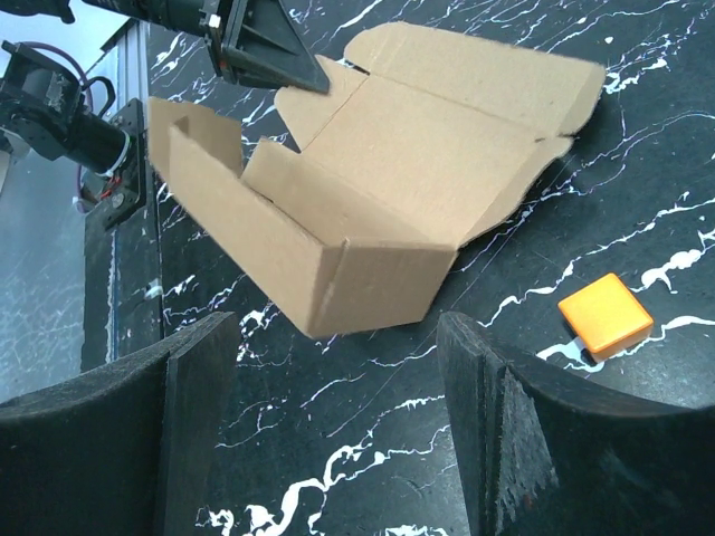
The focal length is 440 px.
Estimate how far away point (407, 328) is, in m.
0.278
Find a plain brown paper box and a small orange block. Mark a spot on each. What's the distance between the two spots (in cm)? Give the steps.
Plain brown paper box: at (422, 150), depth: about 31.0 cm
Small orange block: at (604, 313), depth: about 19.8 cm
Offset in the image plane: about 12.4 cm
Depth offset = 31.0 - 19.8 = 11.2 cm
Total distance = sqrt(offset in the image plane^2 + depth offset^2) = sqrt(12.4^2 + 11.2^2) = 16.7 cm
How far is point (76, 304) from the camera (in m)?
0.504
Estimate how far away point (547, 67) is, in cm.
27.7
